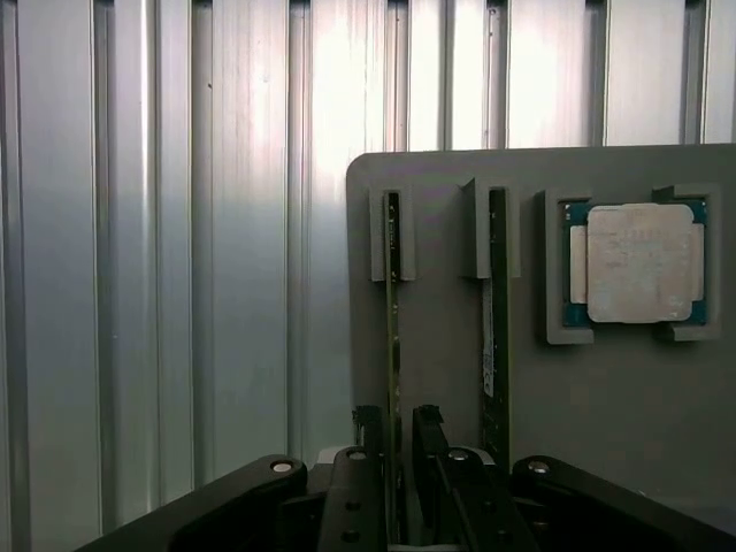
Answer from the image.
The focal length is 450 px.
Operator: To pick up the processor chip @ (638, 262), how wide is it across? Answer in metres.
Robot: About 0.043 metres.
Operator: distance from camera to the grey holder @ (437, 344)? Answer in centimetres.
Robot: I'd estimate 17.7 centimetres.
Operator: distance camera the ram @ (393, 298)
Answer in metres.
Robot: Maybe 0.163 metres.
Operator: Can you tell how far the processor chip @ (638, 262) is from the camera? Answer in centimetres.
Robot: Approximately 16.2 centimetres.
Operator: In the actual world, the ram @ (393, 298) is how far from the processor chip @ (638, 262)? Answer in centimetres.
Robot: 9.0 centimetres or so.
